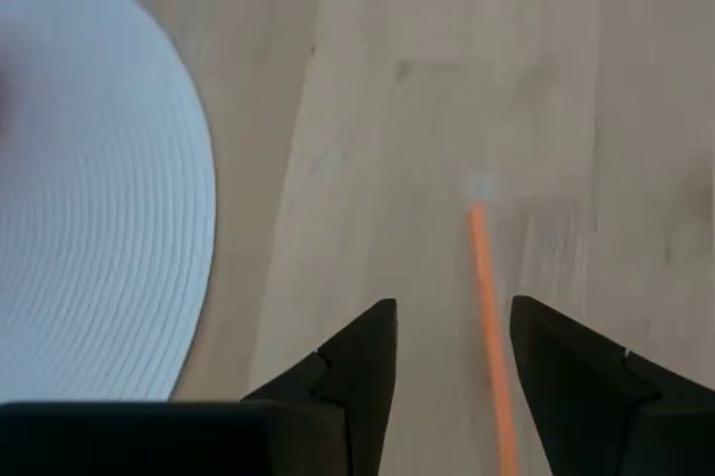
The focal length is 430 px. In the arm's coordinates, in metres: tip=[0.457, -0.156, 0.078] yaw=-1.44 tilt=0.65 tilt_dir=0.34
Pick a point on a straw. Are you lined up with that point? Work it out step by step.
Straw: pixel (486, 311)
Spot straight below the gripper: (461, 330)
Offset right in the image ≈ 0.010 m
Offset up in the image ≈ 0.008 m
Image right, in the arm's axes = (cos(yaw), sin(yaw)) = (cos(-1.44), sin(-1.44)) = (0.130, -0.991)
Image up, in the arm's axes = (-sin(yaw), cos(yaw)) = (0.991, 0.130)
Move = offset right * image right + offset up * image up = 0.010 * (0.130, -0.991) + 0.008 * (0.991, 0.130) = (0.009, -0.009) m
Goal = tip + move = (0.457, -0.156) + (0.009, -0.009) = (0.466, -0.165) m
Distance to move = sqrt(0.009^2 + (-0.009)^2) = 0.013 m
Lined up (within 0.02 m)? 0.013 < 0.02, so yes
